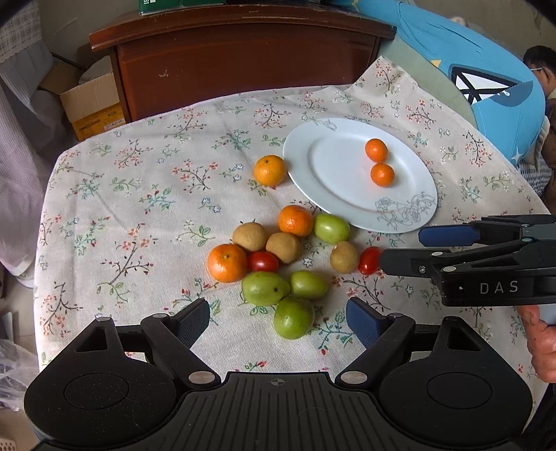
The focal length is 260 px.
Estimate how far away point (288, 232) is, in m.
0.221
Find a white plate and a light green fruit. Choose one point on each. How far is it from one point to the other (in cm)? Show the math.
White plate: at (329, 165), depth ≈ 30.2 cm
Light green fruit: at (263, 288), depth ≈ 18.8 cm
Gap in the image plane ≈ 14.6 cm
Depth gap = 30.2 - 18.8 = 11.4 cm
Straight-line distance = sqrt(gap in the image plane^2 + depth gap^2) = sqrt(14.6^2 + 11.4^2) = 18.5 cm
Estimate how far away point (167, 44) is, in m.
0.252
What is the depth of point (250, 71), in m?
0.345
